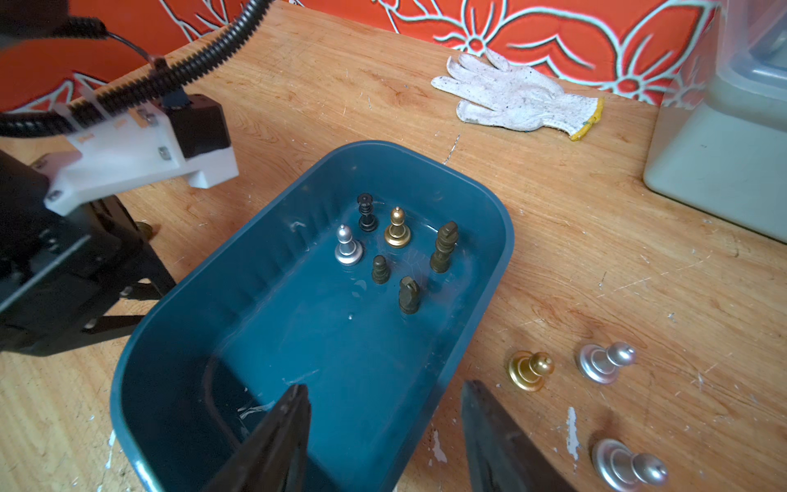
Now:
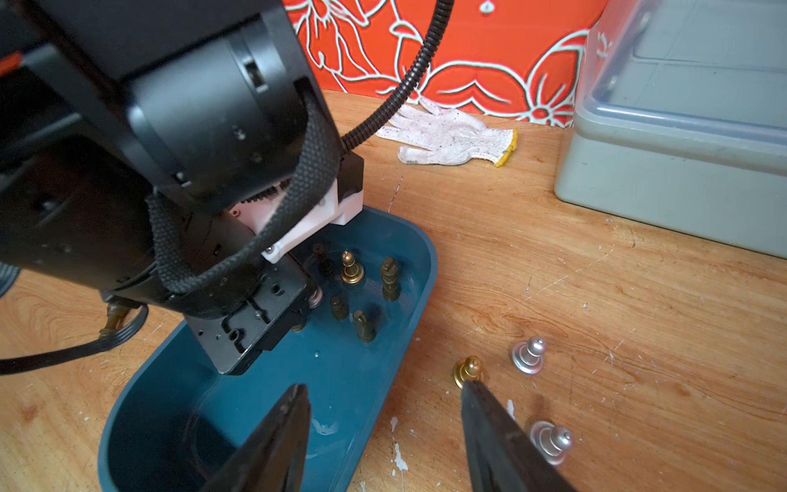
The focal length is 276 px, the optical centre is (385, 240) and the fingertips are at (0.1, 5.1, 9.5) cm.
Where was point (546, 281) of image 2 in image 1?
[624, 280]
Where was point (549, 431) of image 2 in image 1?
[629, 456]
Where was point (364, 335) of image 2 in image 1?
[407, 305]
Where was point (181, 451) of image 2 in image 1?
[198, 396]
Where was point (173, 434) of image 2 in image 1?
[191, 376]
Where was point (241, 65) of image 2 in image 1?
out of view
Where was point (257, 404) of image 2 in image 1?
[282, 360]
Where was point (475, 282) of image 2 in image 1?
[538, 267]
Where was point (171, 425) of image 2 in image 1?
[189, 366]
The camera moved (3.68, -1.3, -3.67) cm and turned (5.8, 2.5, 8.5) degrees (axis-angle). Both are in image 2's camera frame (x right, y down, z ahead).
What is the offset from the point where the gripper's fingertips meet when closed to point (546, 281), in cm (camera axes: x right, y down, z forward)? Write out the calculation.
Same point in image 1: (624, 280)
Lens distortion: small
With the camera's turn undone = (624, 280) rotated by (-5.8, -2.5, -8.5) degrees = (612, 273)
Parallax in x = 612 - 546 = 66 px
Pixels from centre = 612 - 385 = 227 px
Depth = (focal length * move right - pixels from centre * move ahead) / parallax = (276 * 3.68 - 227 * (-3.67)) / 66 = (1015.68 - (-833.09)) / 66 = 1848.77 / 66 = 28.0 cm
Right of the camera ~ 16.4 cm
Down from the camera ~ 4.0 cm
Offset = (right, down, depth) - fingertips = (16.4, 4.0, 28.0) - (0.1, 5.1, 9.5) = (16.3, -1.1, 18.5) cm
Between the fingers? no
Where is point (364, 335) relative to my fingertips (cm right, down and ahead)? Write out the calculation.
Same point in image 1: (407, 305)
Lens distortion: small
With the camera's turn undone = (407, 305) rotated by (-5.8, -2.5, -8.5) degrees = (407, 332)
Parallax in x = 407 - 364 = 43 px
Pixels from centre = 407 - 385 = 22 px
Depth = (focal length * move right - pixels from centre * move ahead) / parallax = (276 * 3.68 - 22 * (-3.67)) / 43 = (1015.68 - (-80.74)) / 43 = 1096.42 / 43 = 25.5 cm
Right of the camera ~ -1.9 cm
Down from the camera ~ 8.3 cm
Offset = (right, down, depth) - fingertips = (-1.9, 8.3, 25.5) - (0.1, 5.1, 9.5) = (-2.0, 3.2, 16.0) cm
Between the fingers? no
